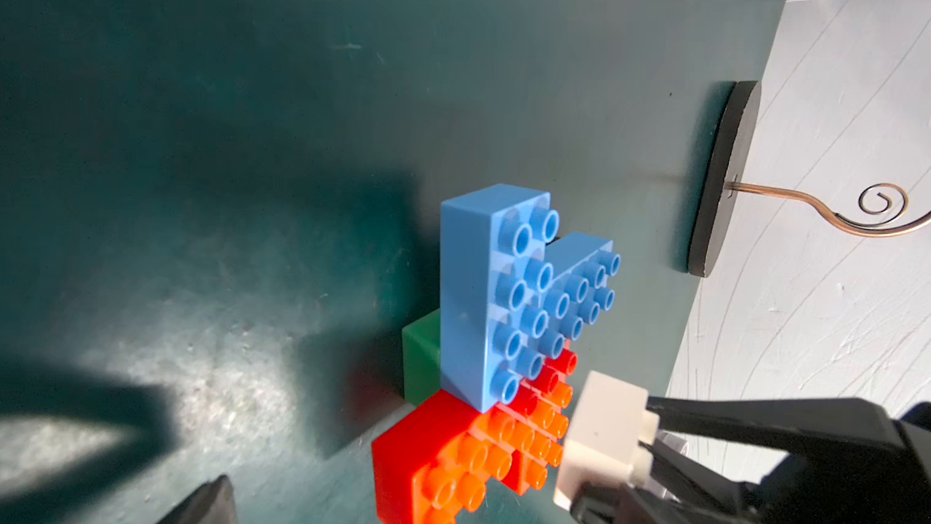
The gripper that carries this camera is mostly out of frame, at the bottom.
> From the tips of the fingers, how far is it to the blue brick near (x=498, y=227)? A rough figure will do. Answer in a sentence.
The gap from the gripper tips to the blue brick near (x=498, y=227) is around 69 mm.
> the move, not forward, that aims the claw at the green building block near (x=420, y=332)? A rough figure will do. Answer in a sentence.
To aim the arm at the green building block near (x=420, y=332), jog it 2 mm left and 6 mm up.
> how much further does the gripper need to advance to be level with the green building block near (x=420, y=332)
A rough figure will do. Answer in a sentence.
Along where the gripper points, the separation between its tips and the green building block near (x=420, y=332) is 62 mm.
